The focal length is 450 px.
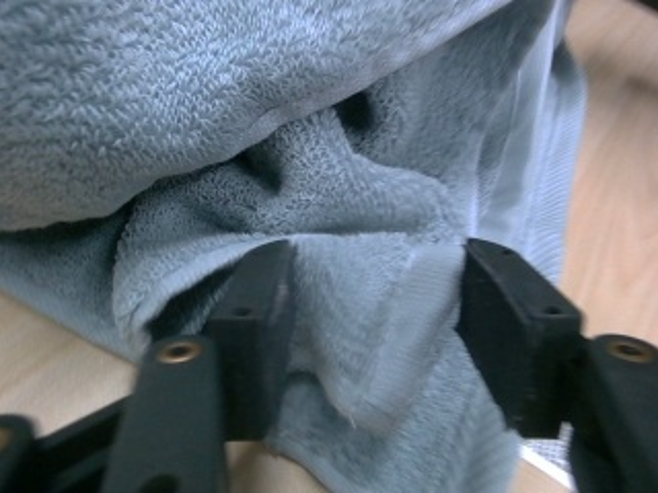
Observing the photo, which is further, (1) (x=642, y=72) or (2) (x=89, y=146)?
(1) (x=642, y=72)

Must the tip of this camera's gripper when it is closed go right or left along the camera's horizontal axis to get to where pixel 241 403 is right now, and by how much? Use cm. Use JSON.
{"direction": "left", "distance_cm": 2.5}

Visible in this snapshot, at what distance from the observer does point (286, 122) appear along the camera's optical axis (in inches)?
3.84

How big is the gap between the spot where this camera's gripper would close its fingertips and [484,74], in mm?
85

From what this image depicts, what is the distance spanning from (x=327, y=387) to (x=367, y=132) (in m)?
0.076

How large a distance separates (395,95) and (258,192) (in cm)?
4.9

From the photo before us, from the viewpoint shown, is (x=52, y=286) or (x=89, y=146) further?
(x=52, y=286)

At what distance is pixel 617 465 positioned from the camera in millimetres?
52

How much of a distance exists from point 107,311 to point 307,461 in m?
0.058

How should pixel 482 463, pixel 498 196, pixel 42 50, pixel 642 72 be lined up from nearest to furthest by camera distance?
pixel 42 50, pixel 482 463, pixel 498 196, pixel 642 72

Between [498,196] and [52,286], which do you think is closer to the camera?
[52,286]

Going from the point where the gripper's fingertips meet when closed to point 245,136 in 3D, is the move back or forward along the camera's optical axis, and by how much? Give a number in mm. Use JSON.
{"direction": "back", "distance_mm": 21}

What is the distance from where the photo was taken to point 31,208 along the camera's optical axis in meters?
0.090

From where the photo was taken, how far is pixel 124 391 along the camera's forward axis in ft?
0.356

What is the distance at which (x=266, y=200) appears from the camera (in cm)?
10.8

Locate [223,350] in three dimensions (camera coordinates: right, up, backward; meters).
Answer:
(-0.016, -0.016, -0.069)

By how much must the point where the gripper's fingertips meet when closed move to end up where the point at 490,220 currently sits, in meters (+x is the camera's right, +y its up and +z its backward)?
(0.055, 0.018, -0.068)

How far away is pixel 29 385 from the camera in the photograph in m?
0.111

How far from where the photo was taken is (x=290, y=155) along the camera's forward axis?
10.0 centimetres

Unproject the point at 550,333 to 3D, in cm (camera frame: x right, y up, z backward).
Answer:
(3.4, -1.3, -6.7)

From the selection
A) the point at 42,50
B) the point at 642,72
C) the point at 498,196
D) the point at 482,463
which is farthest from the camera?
the point at 642,72

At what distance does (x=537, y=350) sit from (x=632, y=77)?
0.363m

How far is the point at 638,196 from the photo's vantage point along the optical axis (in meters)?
0.235

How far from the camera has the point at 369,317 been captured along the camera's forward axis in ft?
0.300

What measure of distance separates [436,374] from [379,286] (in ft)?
0.123

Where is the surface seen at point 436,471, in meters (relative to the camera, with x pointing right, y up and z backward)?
(0.025, -0.051, -0.101)

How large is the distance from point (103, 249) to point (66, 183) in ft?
0.101
